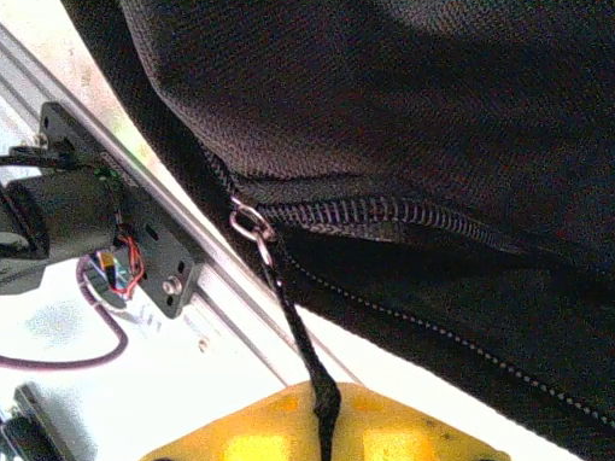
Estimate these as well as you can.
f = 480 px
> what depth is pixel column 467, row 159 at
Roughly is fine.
roughly 10 cm
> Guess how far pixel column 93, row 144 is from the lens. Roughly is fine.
roughly 36 cm
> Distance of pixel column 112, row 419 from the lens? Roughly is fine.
roughly 49 cm
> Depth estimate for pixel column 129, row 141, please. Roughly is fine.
roughly 34 cm
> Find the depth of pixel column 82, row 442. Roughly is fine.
roughly 56 cm
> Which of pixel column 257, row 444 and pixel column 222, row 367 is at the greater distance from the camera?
pixel column 222, row 367
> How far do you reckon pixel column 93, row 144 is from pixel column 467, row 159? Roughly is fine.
roughly 33 cm
